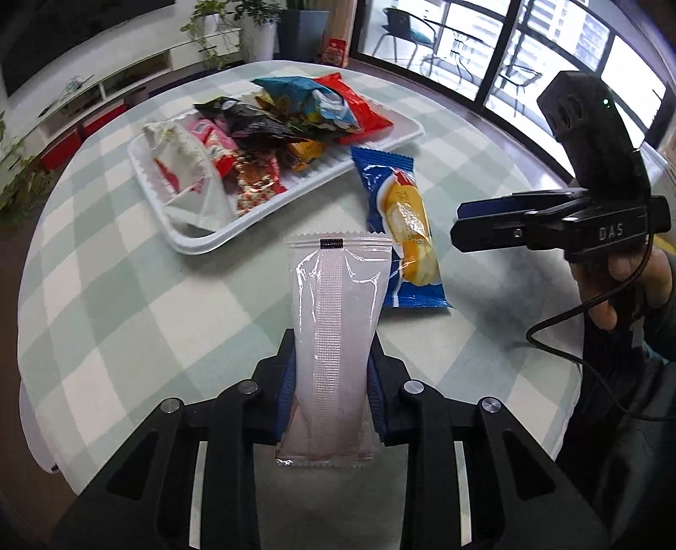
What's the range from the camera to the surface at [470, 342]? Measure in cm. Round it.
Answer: 16
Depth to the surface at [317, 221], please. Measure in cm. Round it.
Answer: 20
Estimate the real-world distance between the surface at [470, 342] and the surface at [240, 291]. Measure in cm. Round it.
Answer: 16
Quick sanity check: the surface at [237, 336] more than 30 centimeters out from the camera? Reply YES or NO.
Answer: NO.
